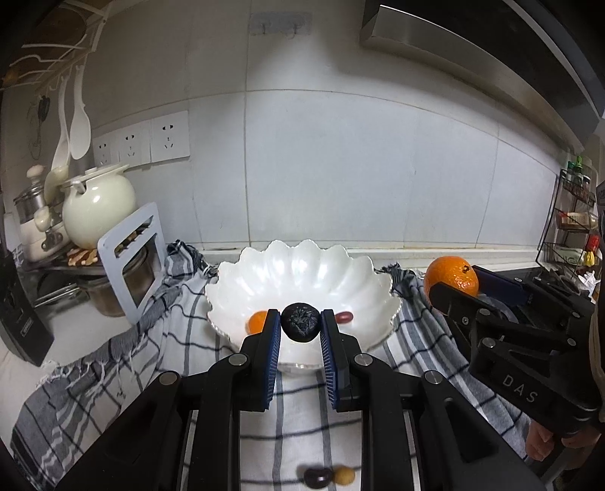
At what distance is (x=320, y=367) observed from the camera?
0.747 feet

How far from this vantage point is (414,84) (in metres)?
0.322

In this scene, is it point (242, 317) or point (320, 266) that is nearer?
point (242, 317)

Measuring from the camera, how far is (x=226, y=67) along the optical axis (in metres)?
0.296

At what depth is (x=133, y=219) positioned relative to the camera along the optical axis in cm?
31.0

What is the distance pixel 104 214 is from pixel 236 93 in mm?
305

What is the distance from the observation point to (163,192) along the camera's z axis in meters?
0.404

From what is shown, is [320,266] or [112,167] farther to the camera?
[320,266]

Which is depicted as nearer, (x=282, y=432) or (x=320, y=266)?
(x=282, y=432)

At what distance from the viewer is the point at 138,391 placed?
0.215 m

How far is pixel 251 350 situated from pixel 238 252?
40.6 cm

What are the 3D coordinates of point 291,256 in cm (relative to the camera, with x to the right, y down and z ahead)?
(-1.6, 0.0, 45.3)

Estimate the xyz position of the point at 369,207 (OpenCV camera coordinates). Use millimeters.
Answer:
(142, -101, 453)

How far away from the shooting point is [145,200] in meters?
0.407

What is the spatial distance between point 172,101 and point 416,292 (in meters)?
0.572

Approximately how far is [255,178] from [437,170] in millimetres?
384

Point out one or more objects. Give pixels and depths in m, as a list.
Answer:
- checked cloth (113, 362): 0.240 m
- white scalloped bowl (302, 264): 0.452 m

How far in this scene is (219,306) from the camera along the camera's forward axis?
1.034ft
